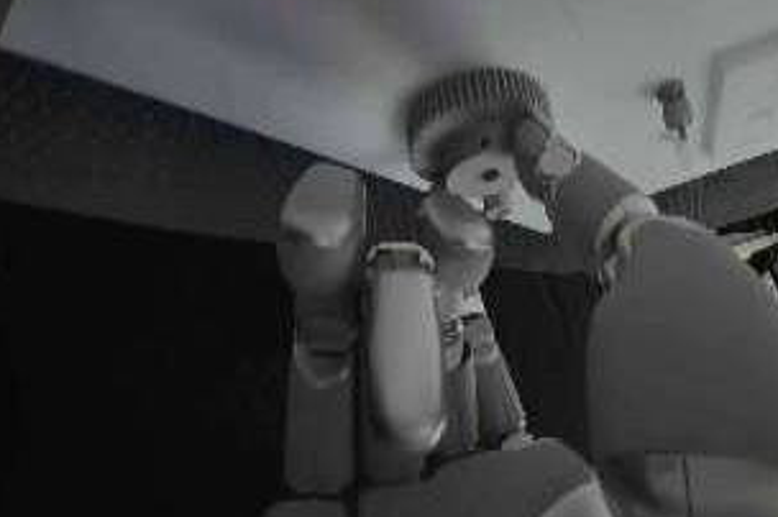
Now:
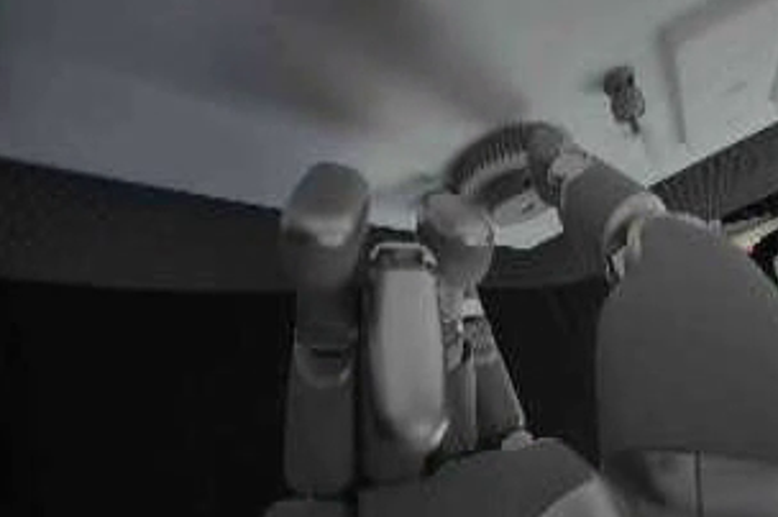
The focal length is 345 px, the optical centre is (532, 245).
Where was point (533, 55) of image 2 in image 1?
[610, 58]
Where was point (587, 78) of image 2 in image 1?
[647, 85]
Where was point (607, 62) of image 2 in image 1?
[665, 75]
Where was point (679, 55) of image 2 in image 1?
[727, 78]
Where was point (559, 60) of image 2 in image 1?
[628, 66]
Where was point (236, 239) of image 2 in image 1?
[279, 187]
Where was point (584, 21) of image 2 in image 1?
[658, 39]
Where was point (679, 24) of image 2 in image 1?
[730, 53]
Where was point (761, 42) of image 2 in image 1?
out of view
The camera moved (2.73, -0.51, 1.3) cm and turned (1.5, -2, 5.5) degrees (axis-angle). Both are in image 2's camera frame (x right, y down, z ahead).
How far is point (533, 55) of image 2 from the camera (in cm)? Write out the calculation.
Same point in image 1: (610, 58)
Lens distortion: too large to triangulate
Depth by eye ≈ 10.6 cm
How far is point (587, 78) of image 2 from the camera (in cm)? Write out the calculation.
Same point in image 1: (647, 85)
Lens distortion: too large to triangulate
Depth by eye ≈ 12.6 cm
